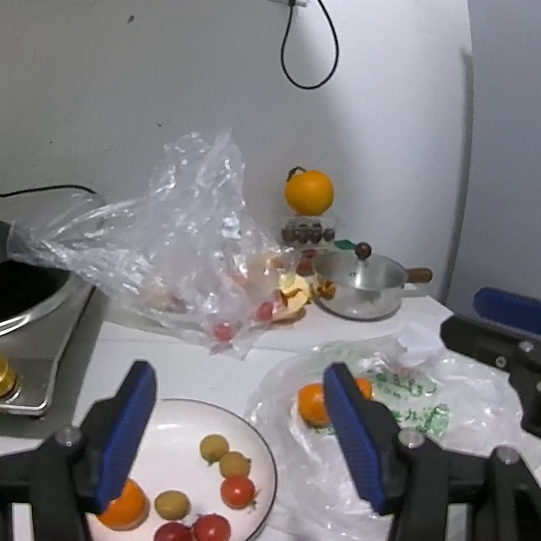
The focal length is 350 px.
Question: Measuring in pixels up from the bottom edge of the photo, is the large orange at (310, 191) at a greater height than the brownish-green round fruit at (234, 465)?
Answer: Yes.

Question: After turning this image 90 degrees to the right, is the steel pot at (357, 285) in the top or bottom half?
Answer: Bottom.

